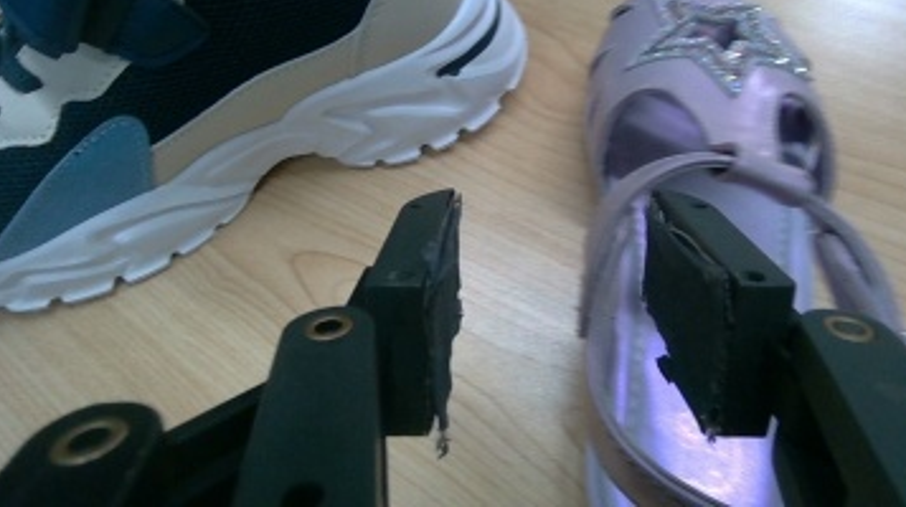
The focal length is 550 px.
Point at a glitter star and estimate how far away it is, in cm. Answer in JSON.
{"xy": [719, 34], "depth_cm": 14.9}
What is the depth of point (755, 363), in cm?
7.5
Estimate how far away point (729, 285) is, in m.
0.075
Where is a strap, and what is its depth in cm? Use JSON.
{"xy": [72, 3], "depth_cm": 12.0}
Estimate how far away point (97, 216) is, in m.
0.163
